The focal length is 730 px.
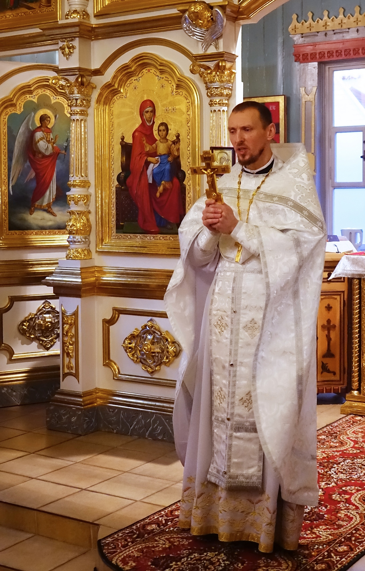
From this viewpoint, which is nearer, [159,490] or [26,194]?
[159,490]

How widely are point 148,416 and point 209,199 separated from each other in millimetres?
2443

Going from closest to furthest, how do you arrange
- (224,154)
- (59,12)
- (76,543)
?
(76,543), (224,154), (59,12)

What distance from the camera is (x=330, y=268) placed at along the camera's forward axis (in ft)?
20.6

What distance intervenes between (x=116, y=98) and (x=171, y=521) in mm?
2966

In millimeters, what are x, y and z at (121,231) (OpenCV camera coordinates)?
(-435, -387, 5223)

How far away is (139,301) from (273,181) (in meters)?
2.17

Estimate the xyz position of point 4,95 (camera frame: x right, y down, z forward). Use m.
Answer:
(-1.45, -1.55, 5.98)

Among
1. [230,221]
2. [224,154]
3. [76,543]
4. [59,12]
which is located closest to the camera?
[230,221]

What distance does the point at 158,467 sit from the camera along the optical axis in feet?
14.8

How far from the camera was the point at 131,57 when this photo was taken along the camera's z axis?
5.06 m

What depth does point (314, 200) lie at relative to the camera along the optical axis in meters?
3.12

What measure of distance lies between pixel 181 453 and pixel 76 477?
1.09 meters

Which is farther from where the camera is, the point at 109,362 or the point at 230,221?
the point at 109,362

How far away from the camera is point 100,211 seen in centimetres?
528

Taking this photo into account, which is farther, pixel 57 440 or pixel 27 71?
pixel 27 71

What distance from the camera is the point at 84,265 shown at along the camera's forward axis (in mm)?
5223

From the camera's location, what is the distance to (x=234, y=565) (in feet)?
10.2

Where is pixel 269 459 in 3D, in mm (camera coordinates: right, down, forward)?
(359, 716, 3020)

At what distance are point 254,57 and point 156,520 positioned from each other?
619 centimetres

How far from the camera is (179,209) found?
495cm

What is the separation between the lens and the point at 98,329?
17.6 feet

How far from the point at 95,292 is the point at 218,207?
2444 millimetres
